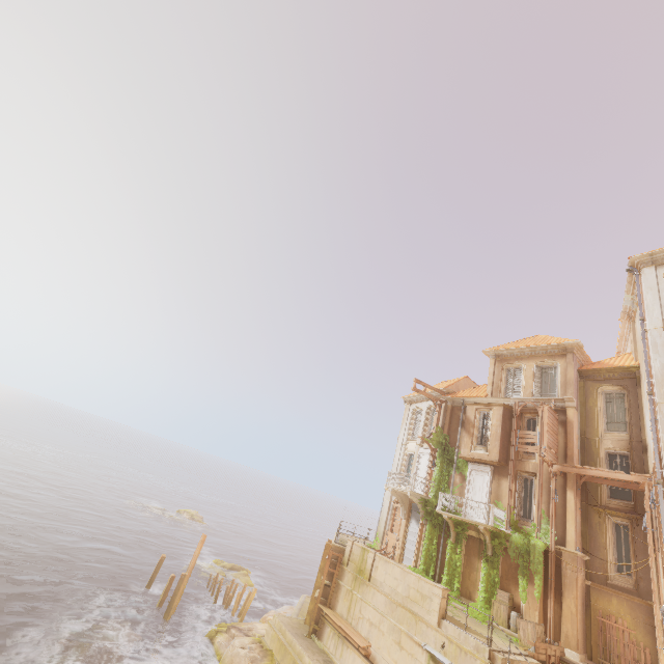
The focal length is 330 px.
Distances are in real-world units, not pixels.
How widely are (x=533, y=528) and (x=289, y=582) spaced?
1467 inches

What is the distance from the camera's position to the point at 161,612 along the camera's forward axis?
25625 mm

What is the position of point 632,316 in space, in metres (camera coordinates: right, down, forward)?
(19.41, -0.97, 21.45)

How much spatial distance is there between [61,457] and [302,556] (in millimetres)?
63251

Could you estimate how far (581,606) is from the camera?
1636cm

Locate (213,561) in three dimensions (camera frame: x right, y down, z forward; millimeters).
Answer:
(-13608, 26325, 38031)

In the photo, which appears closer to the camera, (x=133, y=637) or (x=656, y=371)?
(x=656, y=371)

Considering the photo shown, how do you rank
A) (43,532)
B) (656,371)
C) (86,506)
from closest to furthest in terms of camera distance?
(656,371), (43,532), (86,506)

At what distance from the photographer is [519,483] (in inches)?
817

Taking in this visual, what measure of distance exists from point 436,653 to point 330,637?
8036mm

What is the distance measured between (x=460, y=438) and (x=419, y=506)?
18.8 ft

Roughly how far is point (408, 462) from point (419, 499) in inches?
213

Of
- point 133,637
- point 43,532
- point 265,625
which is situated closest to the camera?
point 133,637

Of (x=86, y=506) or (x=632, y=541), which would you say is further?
(x=86, y=506)

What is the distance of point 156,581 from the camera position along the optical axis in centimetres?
3066

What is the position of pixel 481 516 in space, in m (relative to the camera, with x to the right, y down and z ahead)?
(9.56, 11.74, 21.17)

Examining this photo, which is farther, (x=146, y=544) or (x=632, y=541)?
(x=146, y=544)

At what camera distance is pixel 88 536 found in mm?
35781

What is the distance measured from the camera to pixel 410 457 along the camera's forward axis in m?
29.0

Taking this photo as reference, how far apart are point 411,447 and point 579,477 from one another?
12568mm

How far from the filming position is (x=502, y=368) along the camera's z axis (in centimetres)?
2520

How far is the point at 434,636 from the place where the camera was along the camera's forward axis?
1505 cm

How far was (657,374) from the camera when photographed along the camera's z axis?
1533 cm
